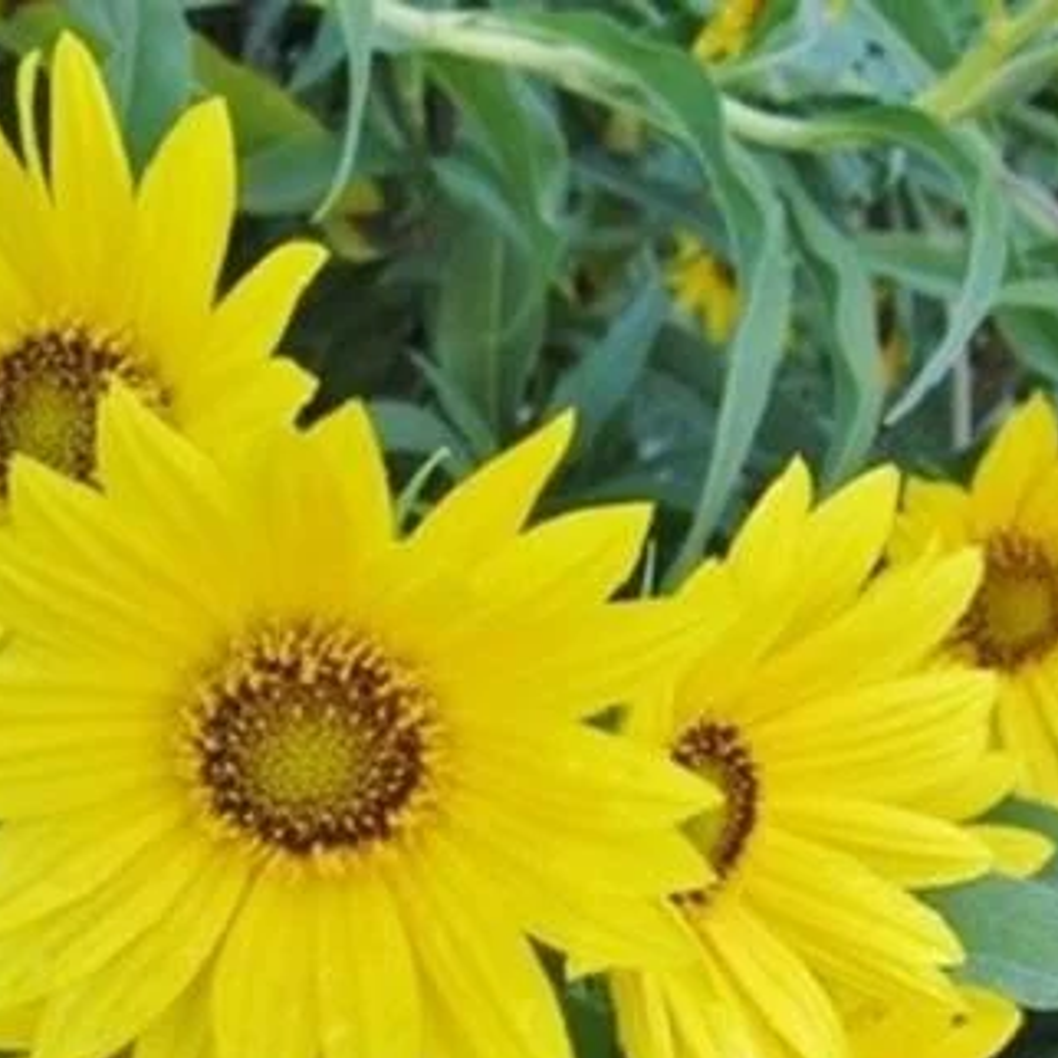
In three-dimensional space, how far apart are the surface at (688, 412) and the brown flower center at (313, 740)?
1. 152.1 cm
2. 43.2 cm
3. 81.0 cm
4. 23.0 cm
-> 4
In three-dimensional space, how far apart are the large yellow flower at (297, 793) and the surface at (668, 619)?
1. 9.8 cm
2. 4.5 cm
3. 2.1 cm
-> 2
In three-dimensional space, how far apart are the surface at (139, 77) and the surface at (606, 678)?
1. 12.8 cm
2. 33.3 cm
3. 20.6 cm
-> 1
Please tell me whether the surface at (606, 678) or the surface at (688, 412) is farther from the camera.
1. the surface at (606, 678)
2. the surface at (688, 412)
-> 2
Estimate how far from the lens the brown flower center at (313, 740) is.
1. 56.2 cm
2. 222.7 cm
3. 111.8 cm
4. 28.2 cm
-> 1
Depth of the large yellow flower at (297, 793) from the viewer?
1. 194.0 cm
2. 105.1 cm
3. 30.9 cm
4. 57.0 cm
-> 4
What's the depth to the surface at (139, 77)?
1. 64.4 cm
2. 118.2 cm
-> 1
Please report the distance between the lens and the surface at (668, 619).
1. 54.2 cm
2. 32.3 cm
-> 1
